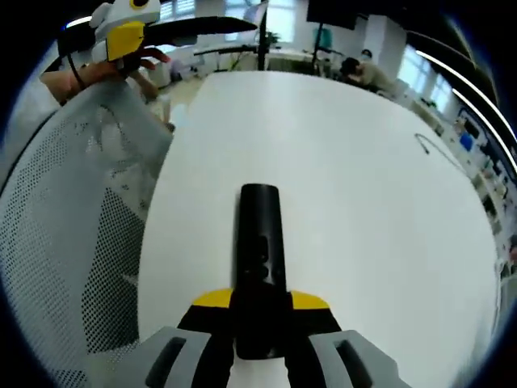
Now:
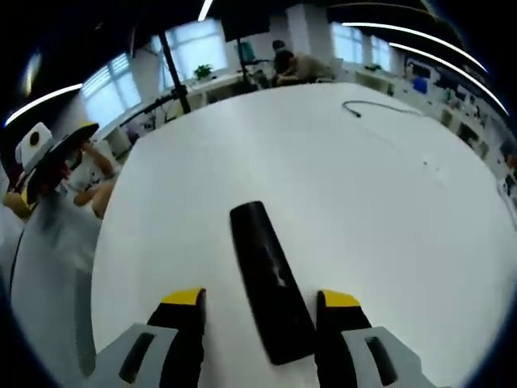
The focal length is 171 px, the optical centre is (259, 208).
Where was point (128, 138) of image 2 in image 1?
[170, 76]
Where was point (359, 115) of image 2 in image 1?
[427, 153]
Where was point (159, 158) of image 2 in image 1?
[254, 102]
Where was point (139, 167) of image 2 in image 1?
[225, 101]
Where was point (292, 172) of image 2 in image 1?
[394, 178]
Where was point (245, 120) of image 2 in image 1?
[342, 108]
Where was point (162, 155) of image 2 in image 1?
[258, 100]
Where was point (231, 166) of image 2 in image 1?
[349, 148]
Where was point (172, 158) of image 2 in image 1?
[275, 109]
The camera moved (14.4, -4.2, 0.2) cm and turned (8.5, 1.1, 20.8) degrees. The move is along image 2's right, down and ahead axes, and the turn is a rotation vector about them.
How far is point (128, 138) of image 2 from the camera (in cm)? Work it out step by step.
In image 1: (170, 76)
Lens distortion: too large to triangulate
Depth by eye ~ 283.9 cm
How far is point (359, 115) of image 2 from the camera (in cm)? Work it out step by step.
In image 1: (427, 153)
Lens distortion: too large to triangulate
Depth by eye ~ 32.2 cm
